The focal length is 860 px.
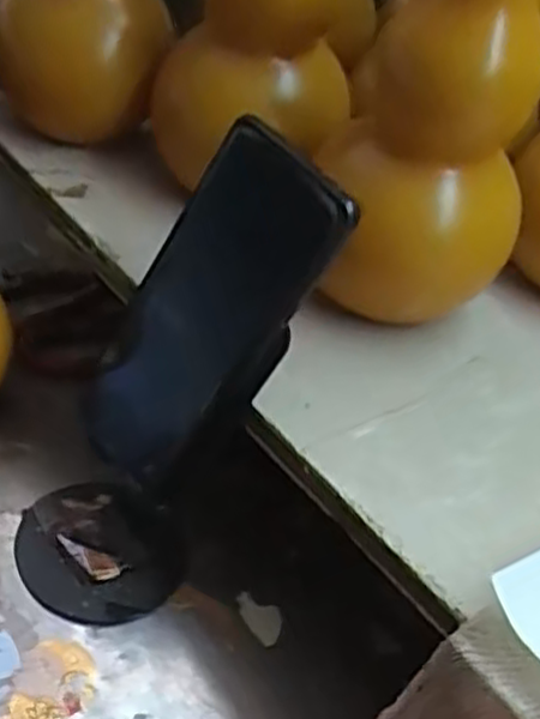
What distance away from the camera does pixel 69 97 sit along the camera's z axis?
567 mm

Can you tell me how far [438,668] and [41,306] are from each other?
0.409 metres

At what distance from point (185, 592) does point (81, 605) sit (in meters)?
0.057

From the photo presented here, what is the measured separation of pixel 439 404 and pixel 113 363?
0.512 feet

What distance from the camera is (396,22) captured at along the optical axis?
40.4cm

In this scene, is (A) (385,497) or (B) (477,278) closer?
(A) (385,497)

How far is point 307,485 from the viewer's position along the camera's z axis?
374mm

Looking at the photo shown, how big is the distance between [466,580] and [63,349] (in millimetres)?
338

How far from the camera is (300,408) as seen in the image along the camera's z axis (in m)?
0.388

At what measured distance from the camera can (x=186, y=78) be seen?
19.60 inches

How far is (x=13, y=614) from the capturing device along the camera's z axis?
416 mm

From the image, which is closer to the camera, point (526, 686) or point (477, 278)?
point (526, 686)

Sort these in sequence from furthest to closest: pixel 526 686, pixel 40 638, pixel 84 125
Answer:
pixel 84 125, pixel 40 638, pixel 526 686

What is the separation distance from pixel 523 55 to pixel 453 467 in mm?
166

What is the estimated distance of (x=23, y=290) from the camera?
2.017ft

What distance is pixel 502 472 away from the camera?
1.271ft

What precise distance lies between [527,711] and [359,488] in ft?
0.381

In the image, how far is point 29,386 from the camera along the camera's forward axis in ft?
1.811

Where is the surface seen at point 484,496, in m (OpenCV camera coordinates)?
(0.089, 0.060, 0.375)

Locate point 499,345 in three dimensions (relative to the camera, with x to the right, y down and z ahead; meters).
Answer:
(0.110, -0.003, 0.452)

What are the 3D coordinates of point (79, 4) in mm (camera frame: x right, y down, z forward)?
(-103, -184, 488)

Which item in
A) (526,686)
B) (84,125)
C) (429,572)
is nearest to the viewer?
(526,686)

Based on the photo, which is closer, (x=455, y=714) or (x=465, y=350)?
(x=455, y=714)
